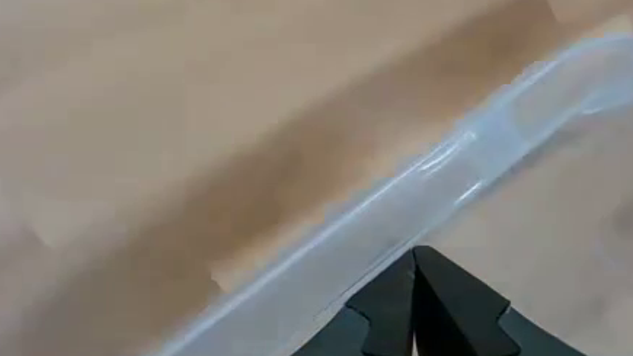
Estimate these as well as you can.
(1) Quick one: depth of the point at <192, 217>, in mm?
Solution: ~216 mm
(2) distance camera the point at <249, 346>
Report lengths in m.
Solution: ~0.220 m
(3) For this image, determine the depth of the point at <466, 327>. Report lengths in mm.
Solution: ~65 mm
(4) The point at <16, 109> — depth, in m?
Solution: ~0.204 m
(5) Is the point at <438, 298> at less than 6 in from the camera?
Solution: yes
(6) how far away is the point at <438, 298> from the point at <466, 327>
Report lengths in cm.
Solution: ~1.2 cm
